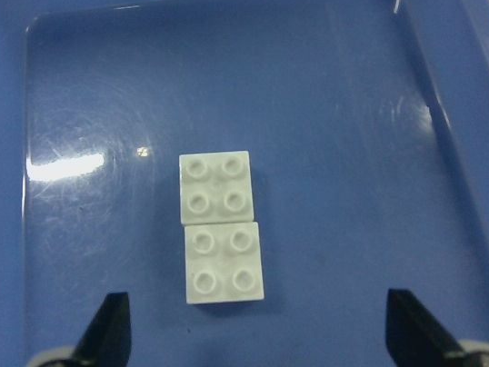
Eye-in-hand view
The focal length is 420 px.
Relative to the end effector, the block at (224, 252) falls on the left.
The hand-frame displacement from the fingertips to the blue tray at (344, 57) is 5.5 centimeters right, 10.3 centimeters up and 8.5 centimeters forward.
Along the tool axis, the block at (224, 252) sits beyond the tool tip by 2.2 centimeters.
